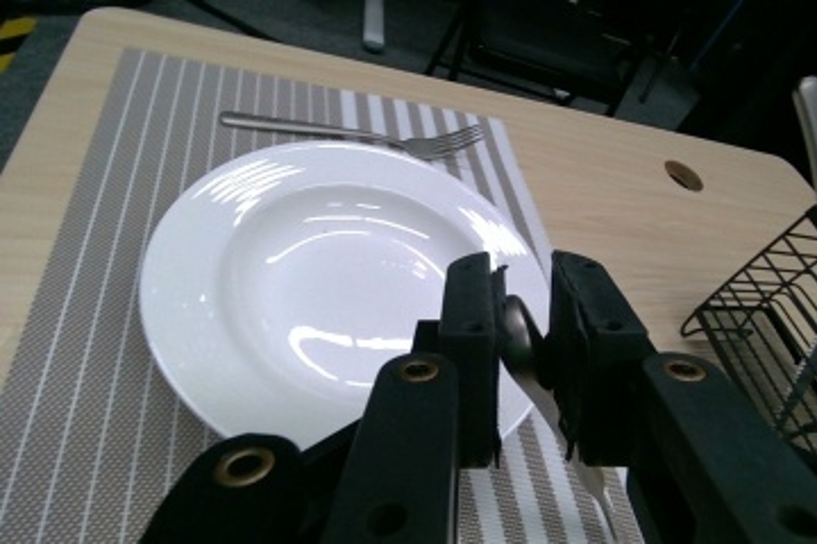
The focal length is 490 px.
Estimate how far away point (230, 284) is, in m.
0.247
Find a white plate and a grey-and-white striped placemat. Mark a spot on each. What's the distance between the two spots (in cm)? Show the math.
White plate: at (309, 243), depth ≈ 29.3 cm
Grey-and-white striped placemat: at (100, 436), depth ≈ 20.4 cm
Offset in the image plane ≈ 10.3 cm
Depth offset = 29.3 − 20.4 = 8.9 cm
Straight-line distance = √(offset in the image plane² + depth offset²) = √(10.3² + 8.9²) = 13.6 cm
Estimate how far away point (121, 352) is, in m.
0.226
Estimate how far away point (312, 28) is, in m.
1.658
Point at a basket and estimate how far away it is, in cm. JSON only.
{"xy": [756, 318], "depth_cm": 42.2}
